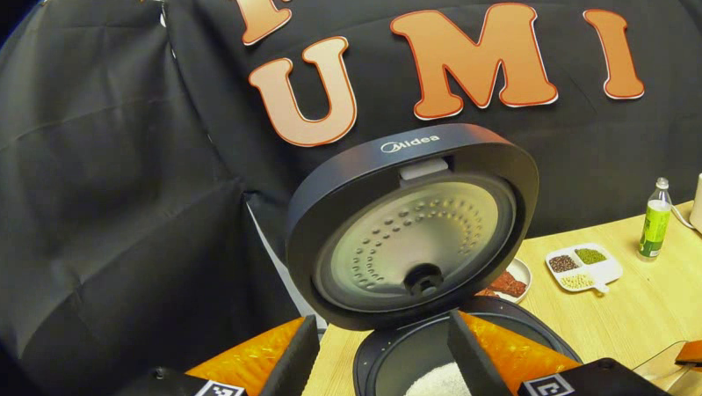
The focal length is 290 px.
farther from lens, pixel (510, 312) or pixel (598, 128) = pixel (598, 128)
closer one (pixel (582, 91), pixel (357, 244)) = pixel (357, 244)
pixel (201, 353) camera range (centimetres) = 61
